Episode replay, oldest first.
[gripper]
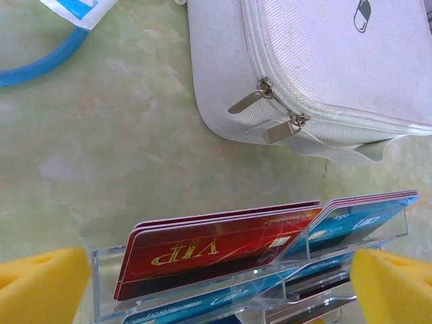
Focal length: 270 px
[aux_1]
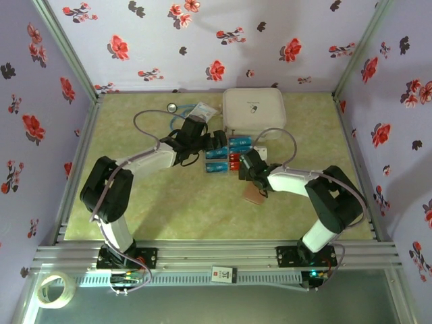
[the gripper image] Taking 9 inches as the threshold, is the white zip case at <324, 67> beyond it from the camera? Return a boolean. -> false
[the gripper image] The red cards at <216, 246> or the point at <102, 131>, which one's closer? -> the red cards at <216, 246>
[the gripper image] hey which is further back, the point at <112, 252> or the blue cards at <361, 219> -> the point at <112, 252>
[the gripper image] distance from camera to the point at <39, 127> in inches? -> about 6.7 inches
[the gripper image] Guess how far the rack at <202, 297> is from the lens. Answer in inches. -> about 4.5 inches
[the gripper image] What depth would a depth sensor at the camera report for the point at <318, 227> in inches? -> about 5.3 inches
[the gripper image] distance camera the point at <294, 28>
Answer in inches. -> about 6.7 inches
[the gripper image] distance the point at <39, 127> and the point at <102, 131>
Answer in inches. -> about 1.5 inches
